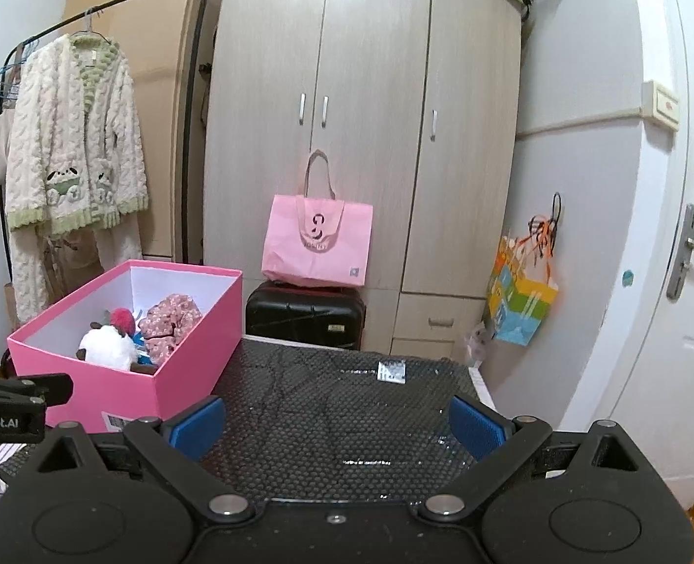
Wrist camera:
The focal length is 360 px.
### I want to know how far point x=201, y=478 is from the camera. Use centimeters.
6.0

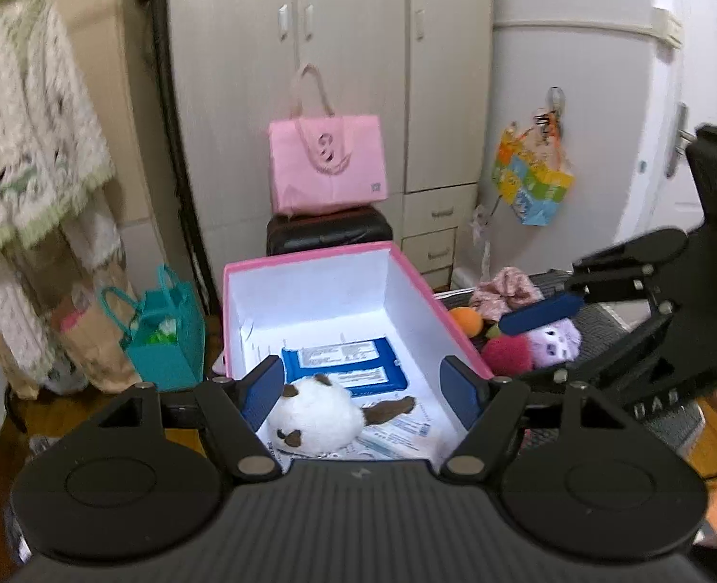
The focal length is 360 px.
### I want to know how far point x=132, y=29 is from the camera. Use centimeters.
70.6

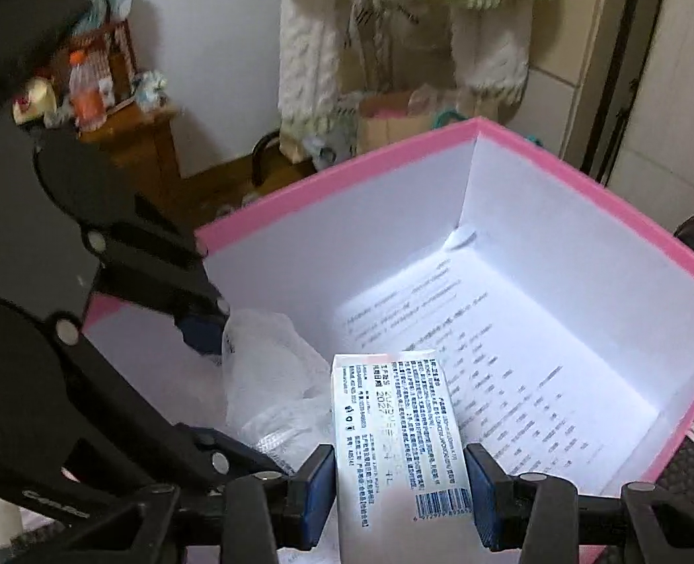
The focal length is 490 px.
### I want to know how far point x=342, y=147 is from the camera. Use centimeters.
121.6

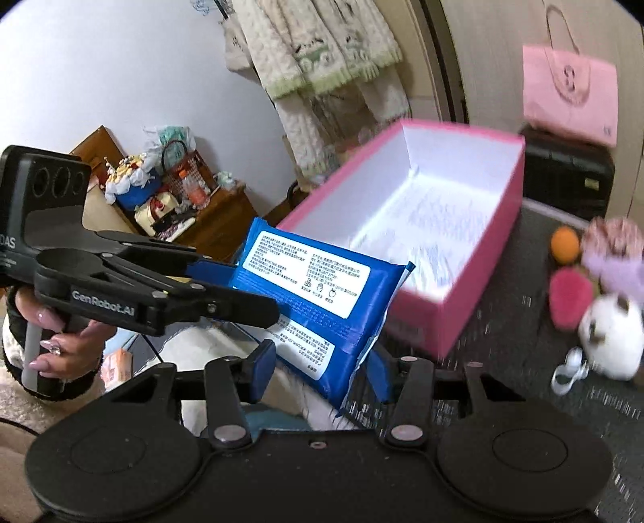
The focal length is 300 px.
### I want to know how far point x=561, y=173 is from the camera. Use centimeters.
61.1

